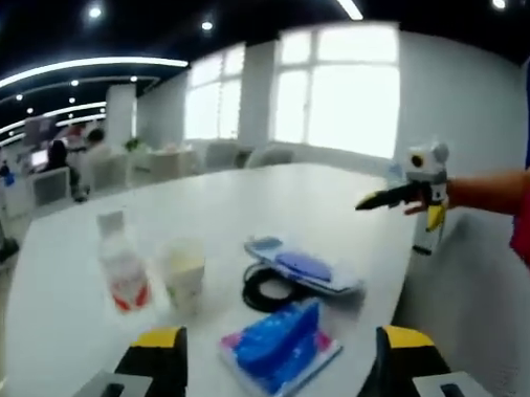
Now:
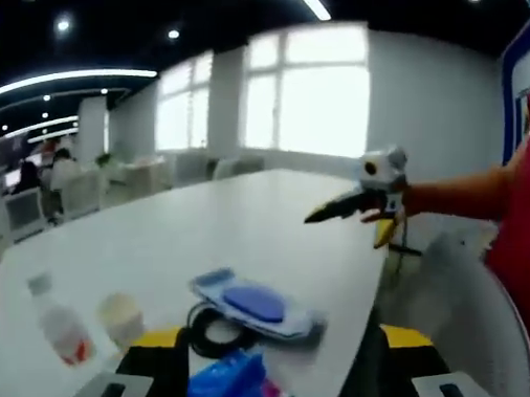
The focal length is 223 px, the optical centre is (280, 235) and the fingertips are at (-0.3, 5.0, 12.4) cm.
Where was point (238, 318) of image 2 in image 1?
[293, 275]
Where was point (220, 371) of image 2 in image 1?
[275, 322]
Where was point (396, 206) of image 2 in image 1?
[441, 196]
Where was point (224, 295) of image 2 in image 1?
[278, 258]
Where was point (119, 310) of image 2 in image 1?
[182, 262]
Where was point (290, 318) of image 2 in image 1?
[337, 279]
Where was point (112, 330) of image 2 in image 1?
[173, 280]
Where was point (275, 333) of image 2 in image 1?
[327, 289]
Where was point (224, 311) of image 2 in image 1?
[280, 269]
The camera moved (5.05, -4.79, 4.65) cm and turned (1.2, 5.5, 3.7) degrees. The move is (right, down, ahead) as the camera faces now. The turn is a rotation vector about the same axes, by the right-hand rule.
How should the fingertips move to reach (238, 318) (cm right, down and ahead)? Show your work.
In image 1: (293, 275)
Lens distortion: too large to triangulate
Depth by eye ≈ 28.9 cm
Right of the camera ≈ -5.7 cm
Down from the camera ≈ 11.5 cm
Offset = (right, down, depth) − fingertips = (-5.7, 11.5, 28.9) − (-0.3, 5.0, 12.4) = (-5.4, 6.5, 16.5) cm
Between the fingers? no
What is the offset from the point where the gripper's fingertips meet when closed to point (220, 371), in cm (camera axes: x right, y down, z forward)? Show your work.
In image 1: (275, 322)
Lens distortion: too large to triangulate
Depth by eye ≈ 23.7 cm
Right of the camera ≈ -7.6 cm
Down from the camera ≈ 17.2 cm
Offset = (right, down, depth) − fingertips = (-7.6, 17.2, 23.7) − (-0.3, 5.0, 12.4) = (-7.3, 12.2, 11.3) cm
Between the fingers? no
